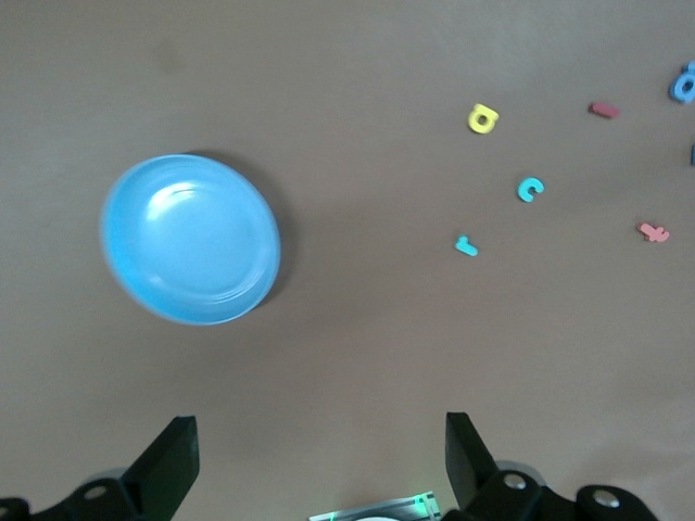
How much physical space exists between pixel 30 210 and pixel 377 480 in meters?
0.57

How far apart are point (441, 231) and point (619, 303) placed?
234 mm

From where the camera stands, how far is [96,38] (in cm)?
42.5

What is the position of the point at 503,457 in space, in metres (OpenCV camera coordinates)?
(0.213, 0.269, 0.584)

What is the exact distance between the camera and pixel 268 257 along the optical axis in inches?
18.98

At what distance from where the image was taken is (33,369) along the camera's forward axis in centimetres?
56.7

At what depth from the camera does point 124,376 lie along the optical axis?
1.849ft

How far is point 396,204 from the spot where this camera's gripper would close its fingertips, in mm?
338

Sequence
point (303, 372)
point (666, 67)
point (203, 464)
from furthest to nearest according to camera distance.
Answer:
point (203, 464), point (303, 372), point (666, 67)

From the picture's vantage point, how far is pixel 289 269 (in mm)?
502

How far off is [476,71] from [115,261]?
1.454 feet

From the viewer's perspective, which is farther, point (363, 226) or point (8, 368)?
point (8, 368)

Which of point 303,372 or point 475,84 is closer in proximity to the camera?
point 475,84

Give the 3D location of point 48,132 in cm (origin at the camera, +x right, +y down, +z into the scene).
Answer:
(-33.4, -14.6, 46.0)

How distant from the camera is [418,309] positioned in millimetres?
512

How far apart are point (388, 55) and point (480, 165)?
0.15 metres

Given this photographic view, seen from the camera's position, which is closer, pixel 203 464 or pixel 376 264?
pixel 376 264

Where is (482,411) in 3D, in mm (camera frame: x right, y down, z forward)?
(176, 196, 559)

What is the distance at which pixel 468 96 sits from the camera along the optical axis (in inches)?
16.91

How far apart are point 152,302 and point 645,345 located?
603 millimetres

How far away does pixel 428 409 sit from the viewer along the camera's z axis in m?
0.56

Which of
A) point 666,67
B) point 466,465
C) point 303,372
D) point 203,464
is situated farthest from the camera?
point 203,464

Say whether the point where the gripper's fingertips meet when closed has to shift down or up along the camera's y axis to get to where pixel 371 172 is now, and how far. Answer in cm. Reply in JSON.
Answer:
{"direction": "up", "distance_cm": 16.4}

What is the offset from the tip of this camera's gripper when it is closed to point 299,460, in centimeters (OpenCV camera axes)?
(-6.4, 21.8, 43.6)

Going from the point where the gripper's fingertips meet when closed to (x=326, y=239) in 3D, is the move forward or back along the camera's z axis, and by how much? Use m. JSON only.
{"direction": "forward", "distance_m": 0.323}

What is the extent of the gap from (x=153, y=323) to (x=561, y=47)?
0.56 m

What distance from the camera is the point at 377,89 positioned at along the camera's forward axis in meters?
0.43
